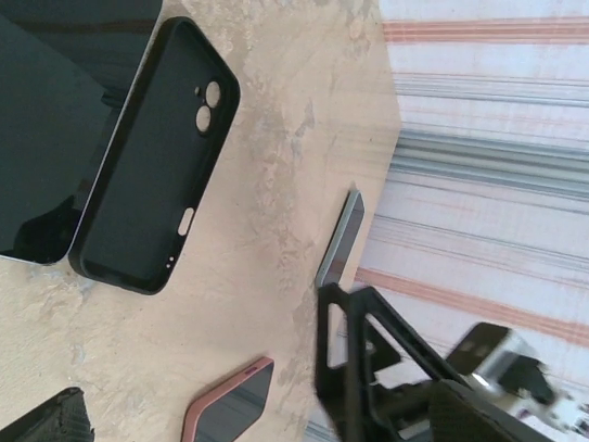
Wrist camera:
What's your best estimate of how long the rectangular rubbery phone case at (155, 171) is? Measure in m. Answer in JSON. Answer: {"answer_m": 0.152}
What's the camera depth reading for the rectangular rubbery phone case at (155, 171)? Measure in m. Answer in JSON. Answer: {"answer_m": 0.243}
